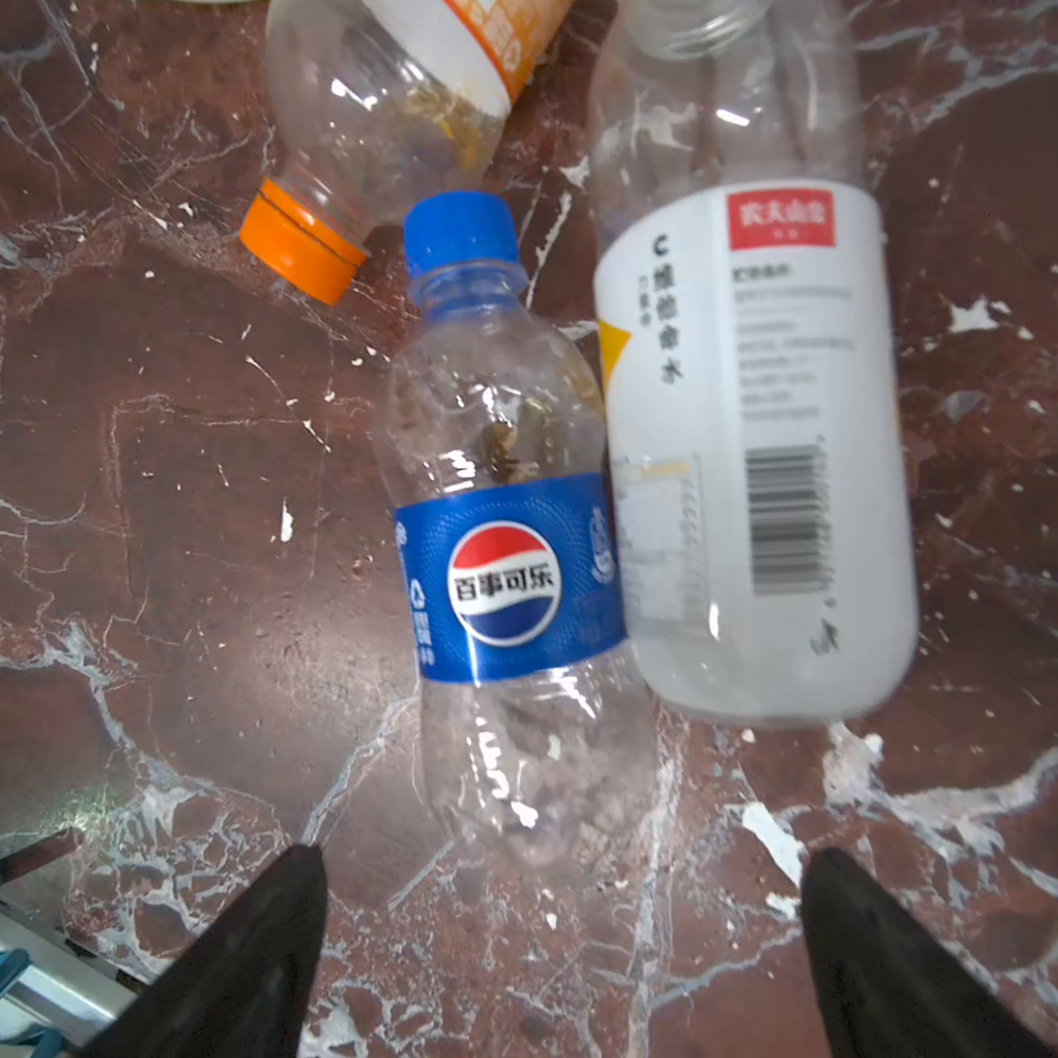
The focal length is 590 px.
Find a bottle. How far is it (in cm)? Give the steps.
Location: (738, 277)
Edge pixels: (603, 371), (890, 345)
Span in pixels = √((890 − 603)² + (371 − 345)²) = 288 px
True span ≈ 6.0 cm
Distance from the camera = focal length × true span ÷ span in pixels = 590 × 6.0 ÷ 288 = 12.3 cm
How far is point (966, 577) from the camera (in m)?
0.176
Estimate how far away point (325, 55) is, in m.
0.147
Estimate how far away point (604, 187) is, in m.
0.138
